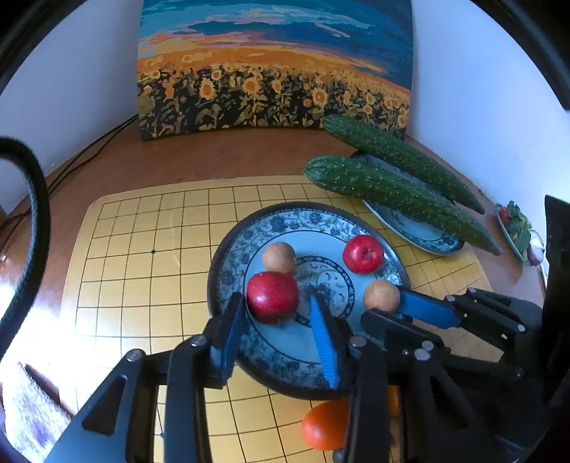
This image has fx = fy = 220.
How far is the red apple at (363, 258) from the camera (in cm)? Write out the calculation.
Actual size: about 2.8 cm
Endpoints: (363, 234), (363, 274)
Apparent size = 274 - 234 = 40 px
Depth = focal length * actual size / apparent size = 220 * 2.8 / 40 = 15.4 cm
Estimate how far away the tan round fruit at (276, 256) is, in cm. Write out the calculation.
Actual size: about 2.2 cm
Endpoints: (262, 253), (295, 261)
Apparent size = sqrt((295 - 262)^2 + (261 - 253)^2) = 34 px
Depth = focal length * actual size / apparent size = 220 * 2.2 / 34 = 14.2 cm
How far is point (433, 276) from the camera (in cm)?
17.6
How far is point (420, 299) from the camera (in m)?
0.119
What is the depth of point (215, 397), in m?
0.103
